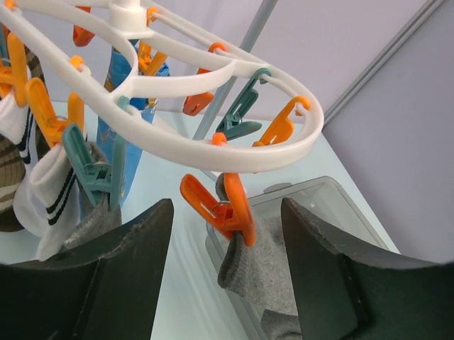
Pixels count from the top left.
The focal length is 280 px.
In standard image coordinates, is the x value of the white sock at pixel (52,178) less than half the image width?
yes
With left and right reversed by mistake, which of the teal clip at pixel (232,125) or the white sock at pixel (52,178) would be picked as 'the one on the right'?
the white sock
